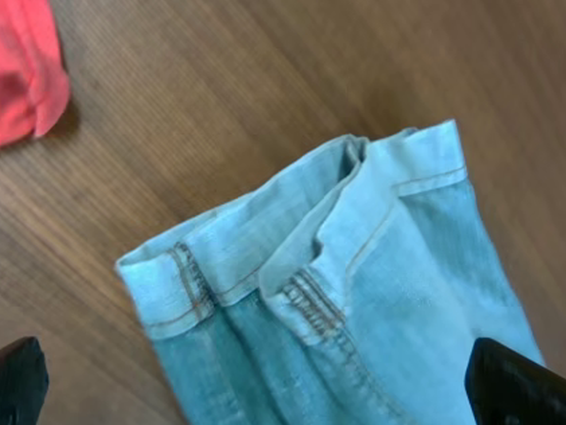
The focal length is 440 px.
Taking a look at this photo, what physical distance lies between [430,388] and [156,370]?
12.7cm

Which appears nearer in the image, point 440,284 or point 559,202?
point 440,284

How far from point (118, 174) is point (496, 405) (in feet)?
0.501

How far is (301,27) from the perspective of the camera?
0.718 feet

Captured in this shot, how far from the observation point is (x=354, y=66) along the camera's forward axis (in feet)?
0.772

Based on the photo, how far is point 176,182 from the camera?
0.191 m

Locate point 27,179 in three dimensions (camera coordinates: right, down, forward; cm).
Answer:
(-9.8, -1.3, 16.2)

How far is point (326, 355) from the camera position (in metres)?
0.182

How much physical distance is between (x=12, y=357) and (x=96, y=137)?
11.2 cm

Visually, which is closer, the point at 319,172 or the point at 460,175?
the point at 319,172

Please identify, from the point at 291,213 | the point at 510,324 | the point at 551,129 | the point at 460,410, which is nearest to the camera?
the point at 291,213

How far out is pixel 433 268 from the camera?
0.719ft

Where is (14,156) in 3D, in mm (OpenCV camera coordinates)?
(-102, -21, 160)

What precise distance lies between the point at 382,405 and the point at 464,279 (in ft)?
0.347

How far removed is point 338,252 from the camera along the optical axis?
0.182 m

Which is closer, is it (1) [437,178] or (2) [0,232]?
(2) [0,232]

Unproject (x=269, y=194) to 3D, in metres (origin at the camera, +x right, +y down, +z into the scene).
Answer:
(-0.006, -0.008, 0.193)

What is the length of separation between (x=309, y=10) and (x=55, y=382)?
0.678ft

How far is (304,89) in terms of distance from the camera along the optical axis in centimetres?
22.1

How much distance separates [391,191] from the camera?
210mm

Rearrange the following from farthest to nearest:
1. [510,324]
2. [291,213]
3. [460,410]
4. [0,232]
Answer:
1. [510,324]
2. [460,410]
3. [291,213]
4. [0,232]

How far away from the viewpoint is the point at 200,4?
193 millimetres

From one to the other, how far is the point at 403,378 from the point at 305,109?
0.447 ft
